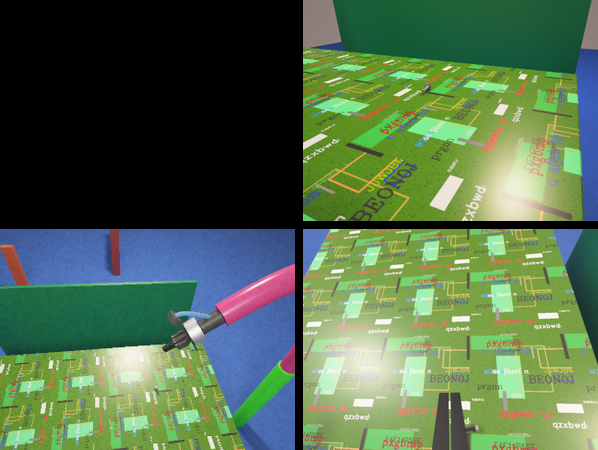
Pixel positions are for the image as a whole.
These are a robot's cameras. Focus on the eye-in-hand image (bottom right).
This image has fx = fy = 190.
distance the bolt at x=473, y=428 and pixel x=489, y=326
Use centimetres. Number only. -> 23.0
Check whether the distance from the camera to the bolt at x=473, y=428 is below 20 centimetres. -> Nope.
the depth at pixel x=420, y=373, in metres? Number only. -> 0.417
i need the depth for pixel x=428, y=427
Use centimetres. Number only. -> 36.4
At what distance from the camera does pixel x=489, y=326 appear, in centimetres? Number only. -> 45.0
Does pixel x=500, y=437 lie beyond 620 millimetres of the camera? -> Nope.
